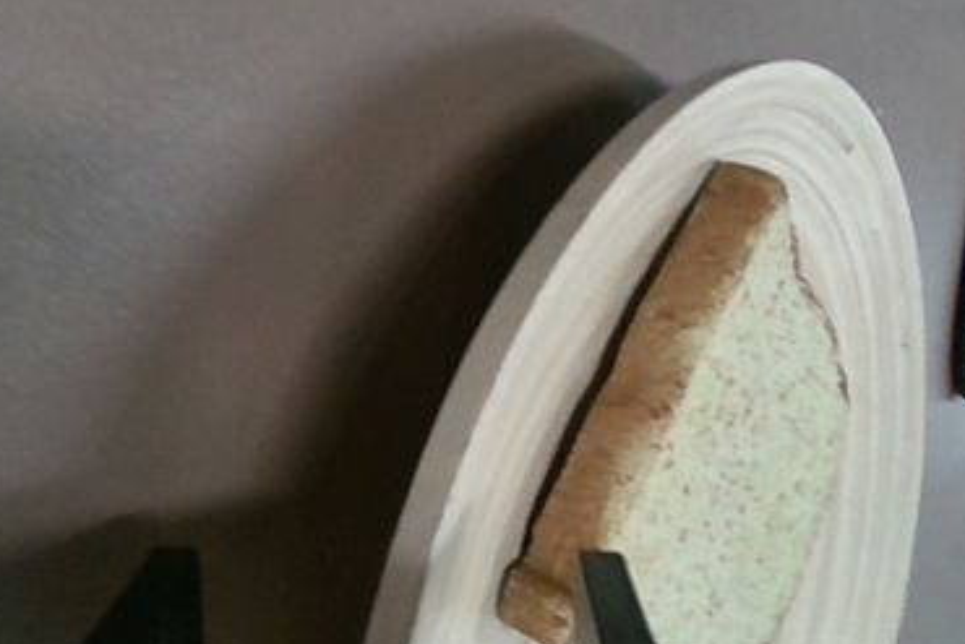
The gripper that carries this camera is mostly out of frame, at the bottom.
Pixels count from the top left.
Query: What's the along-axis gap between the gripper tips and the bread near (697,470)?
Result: 8.4 centimetres along the approach axis.
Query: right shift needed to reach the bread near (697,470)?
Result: yes
